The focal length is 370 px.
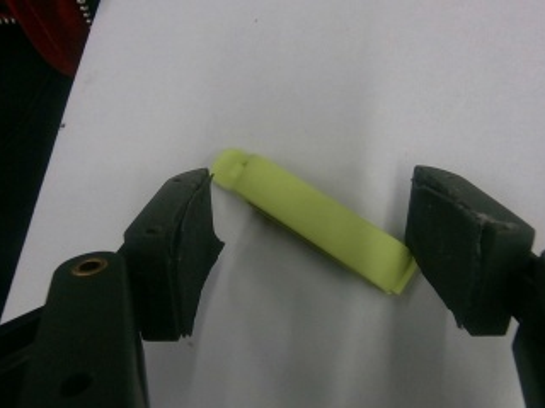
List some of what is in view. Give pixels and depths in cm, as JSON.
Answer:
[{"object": "lime-green flat stick", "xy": [315, 221], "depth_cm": 9.8}]

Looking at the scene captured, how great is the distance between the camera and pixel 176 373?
108 mm

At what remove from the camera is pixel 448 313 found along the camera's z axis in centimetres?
9.7

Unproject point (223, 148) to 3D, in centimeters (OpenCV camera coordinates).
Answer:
(-1.6, -1.8, 12.4)

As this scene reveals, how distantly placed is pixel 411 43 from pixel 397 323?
0.290 feet

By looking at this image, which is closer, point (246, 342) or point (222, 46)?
point (246, 342)

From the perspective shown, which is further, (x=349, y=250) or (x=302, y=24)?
(x=302, y=24)

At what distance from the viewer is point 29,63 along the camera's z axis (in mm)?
149

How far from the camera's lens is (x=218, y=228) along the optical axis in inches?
4.59

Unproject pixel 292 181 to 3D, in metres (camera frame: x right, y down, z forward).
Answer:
(0.005, -0.006, 0.102)

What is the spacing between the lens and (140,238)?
69 mm

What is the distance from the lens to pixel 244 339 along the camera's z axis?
10.6 centimetres

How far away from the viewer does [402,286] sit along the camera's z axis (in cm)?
9.5

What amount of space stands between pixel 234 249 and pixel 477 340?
2.81 inches

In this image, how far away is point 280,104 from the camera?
123 mm

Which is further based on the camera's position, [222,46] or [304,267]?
[222,46]

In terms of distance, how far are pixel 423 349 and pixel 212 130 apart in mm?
93

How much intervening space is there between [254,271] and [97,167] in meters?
0.068
